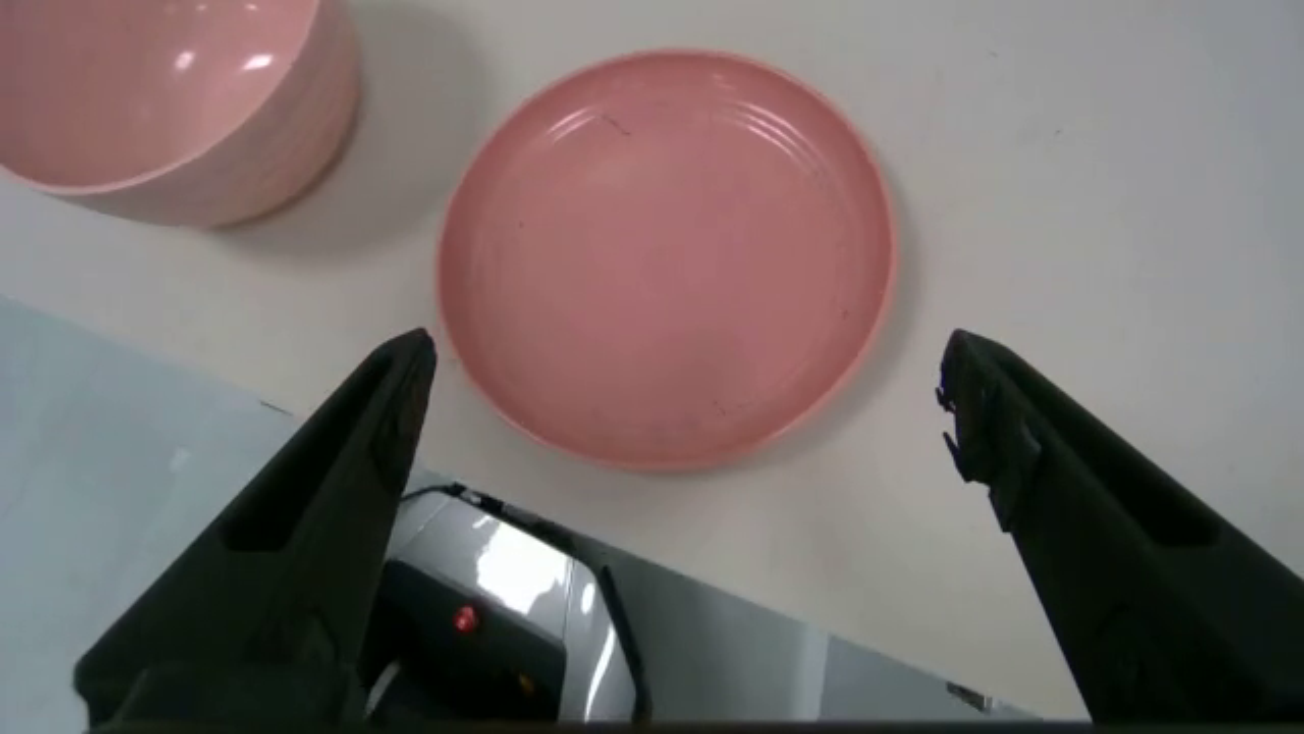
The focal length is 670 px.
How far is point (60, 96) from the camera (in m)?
0.28
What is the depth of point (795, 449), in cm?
22.8
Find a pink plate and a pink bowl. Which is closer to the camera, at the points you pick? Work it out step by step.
Pink plate: at (667, 251), depth ≈ 25.8 cm
Pink bowl: at (178, 100), depth ≈ 31.9 cm
Compare the depths: 25.8 < 31.9
Closer to the camera: pink plate
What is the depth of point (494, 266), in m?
0.27
